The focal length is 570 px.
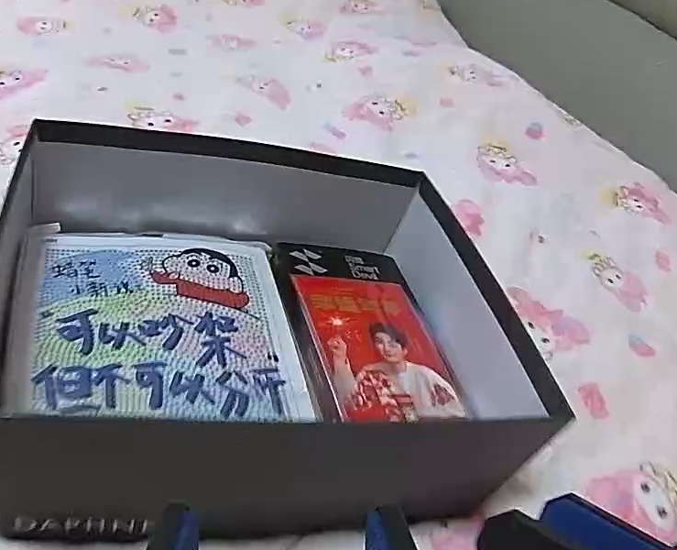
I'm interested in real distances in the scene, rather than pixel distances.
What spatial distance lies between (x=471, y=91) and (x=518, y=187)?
207 millimetres

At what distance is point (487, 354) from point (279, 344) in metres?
0.136

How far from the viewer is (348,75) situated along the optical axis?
808 mm

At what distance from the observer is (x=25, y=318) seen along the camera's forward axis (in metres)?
0.286

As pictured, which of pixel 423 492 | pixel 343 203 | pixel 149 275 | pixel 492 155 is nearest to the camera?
pixel 423 492

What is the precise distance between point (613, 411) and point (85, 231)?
42.4 cm

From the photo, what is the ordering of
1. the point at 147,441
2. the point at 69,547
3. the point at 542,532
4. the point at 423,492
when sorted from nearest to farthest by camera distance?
1. the point at 542,532
2. the point at 147,441
3. the point at 69,547
4. the point at 423,492

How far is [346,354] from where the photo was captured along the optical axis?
1.146ft

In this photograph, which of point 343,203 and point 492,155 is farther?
point 492,155

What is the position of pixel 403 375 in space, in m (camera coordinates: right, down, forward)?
(0.042, 0.063, 0.355)

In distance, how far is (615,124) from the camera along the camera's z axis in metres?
0.865

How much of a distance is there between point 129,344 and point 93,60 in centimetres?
54.0

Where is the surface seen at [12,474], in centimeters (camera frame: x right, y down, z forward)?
(-13.1, 7.7, 18.9)

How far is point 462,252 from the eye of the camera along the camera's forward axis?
0.398 metres

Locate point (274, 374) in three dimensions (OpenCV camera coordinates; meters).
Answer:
(-0.037, 0.057, 0.318)

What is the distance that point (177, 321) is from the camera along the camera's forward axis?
0.323 m

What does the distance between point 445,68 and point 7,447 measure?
2.625 ft

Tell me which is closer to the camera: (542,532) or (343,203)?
(542,532)

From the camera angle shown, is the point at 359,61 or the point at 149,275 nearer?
the point at 149,275

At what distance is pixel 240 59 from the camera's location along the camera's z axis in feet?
2.640

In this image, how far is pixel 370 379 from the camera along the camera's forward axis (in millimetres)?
340

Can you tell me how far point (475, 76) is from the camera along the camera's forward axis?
0.807 metres

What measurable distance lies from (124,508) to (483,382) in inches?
9.37
